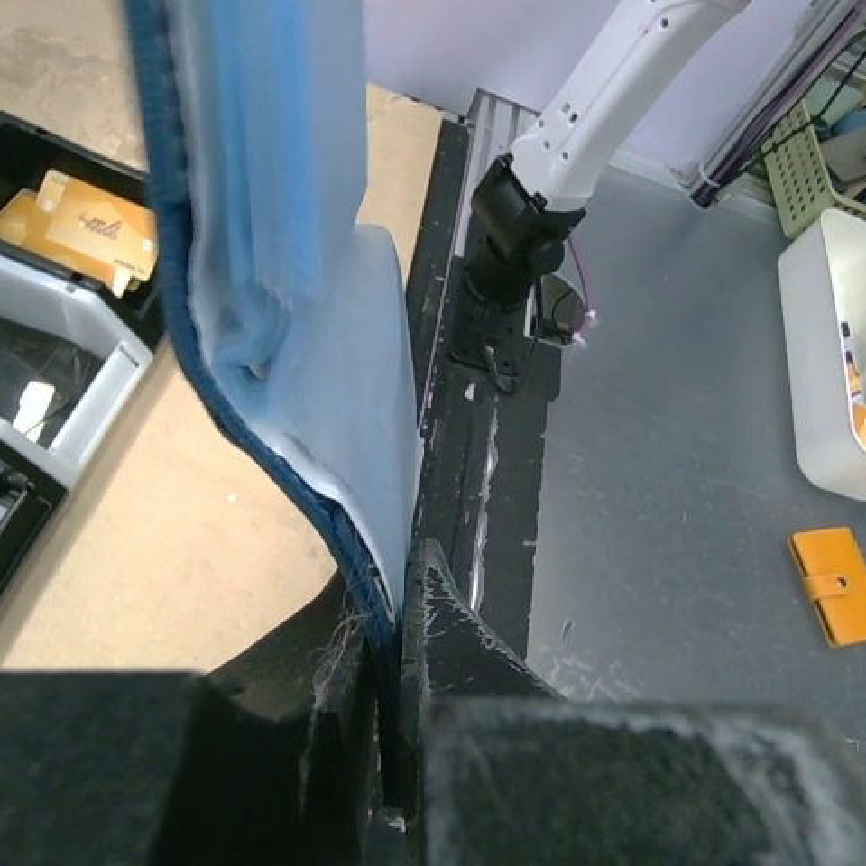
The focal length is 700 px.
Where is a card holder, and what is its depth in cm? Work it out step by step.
Location: (841, 590)
Edges: (815, 531), (864, 641)
Span in the image = √((864 - 815)² + (641 - 531)²) = 120 px
Physical span ≈ 10.6 cm
Distance from the camera = focal length · physical span / span in the image = 700 · 10.6 / 120 = 61.8 cm
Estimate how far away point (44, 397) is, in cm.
49.9
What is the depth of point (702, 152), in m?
0.866
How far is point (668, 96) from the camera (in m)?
0.806
